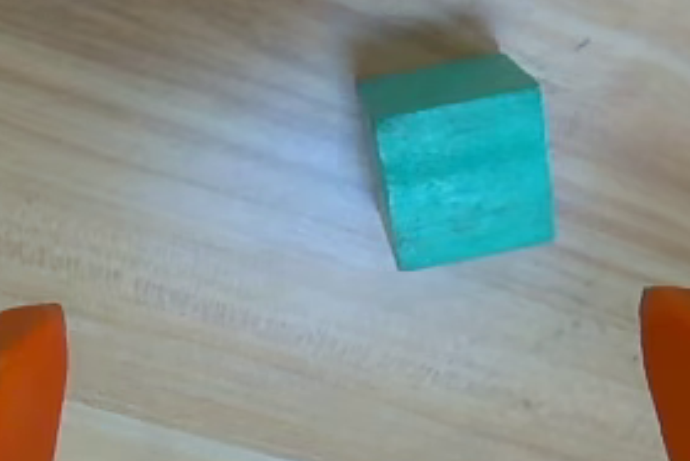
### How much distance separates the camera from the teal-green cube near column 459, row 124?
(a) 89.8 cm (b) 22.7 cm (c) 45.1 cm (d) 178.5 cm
b

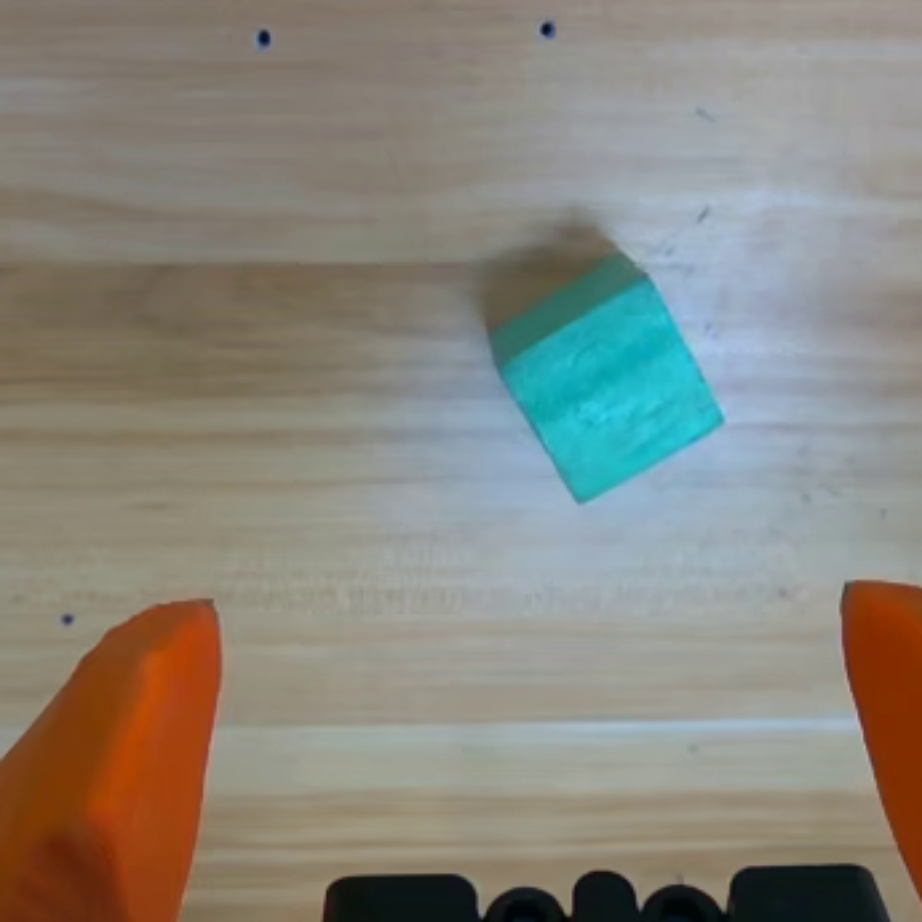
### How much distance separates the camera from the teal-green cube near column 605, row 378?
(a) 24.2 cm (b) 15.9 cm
a

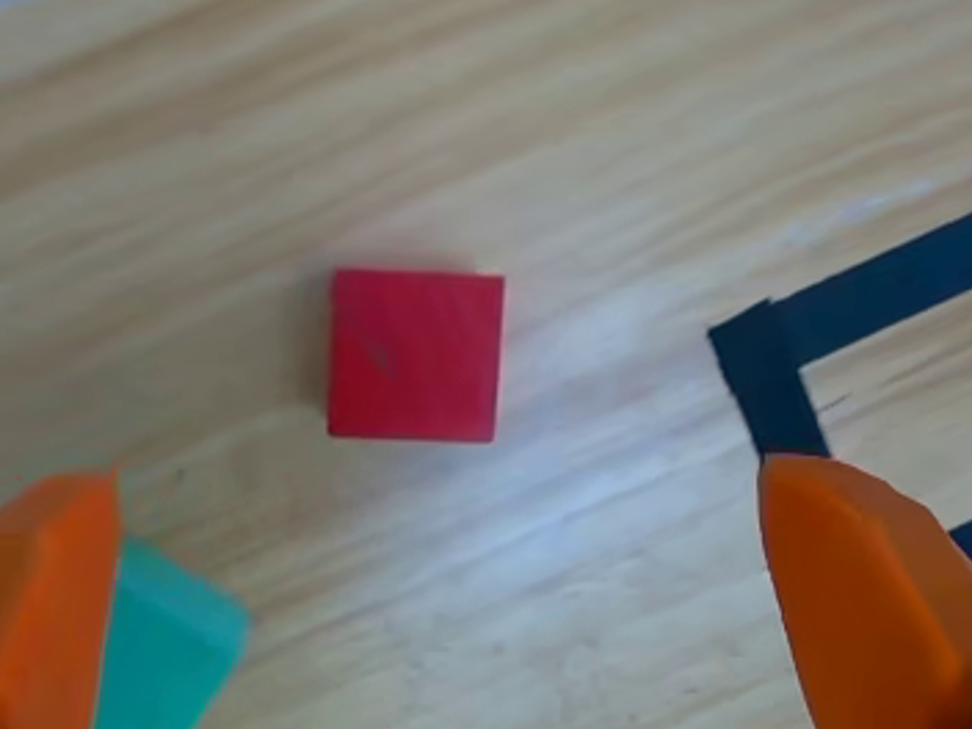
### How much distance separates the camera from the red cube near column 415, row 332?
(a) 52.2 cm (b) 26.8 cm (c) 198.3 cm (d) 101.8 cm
b

